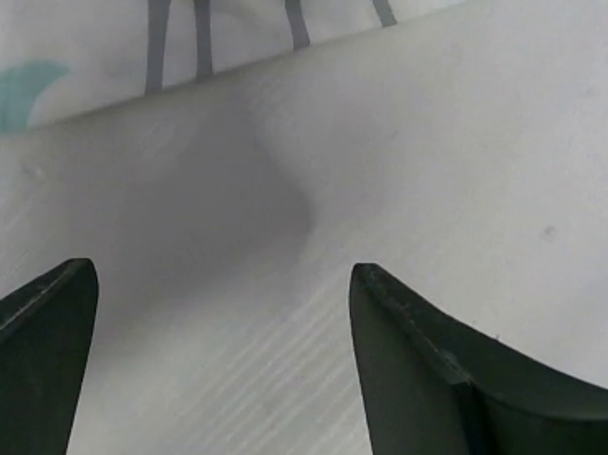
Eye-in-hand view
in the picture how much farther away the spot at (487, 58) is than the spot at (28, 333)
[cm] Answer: 6.8 centimetres.
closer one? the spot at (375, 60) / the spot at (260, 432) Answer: The spot at (375, 60).
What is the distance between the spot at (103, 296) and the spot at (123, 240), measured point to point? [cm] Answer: 1.6 centimetres.
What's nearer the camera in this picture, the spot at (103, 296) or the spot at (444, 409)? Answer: The spot at (444, 409).
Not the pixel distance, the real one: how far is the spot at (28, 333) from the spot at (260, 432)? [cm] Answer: 10.0 centimetres.
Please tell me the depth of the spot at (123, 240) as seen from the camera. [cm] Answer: 15.5 centimetres.
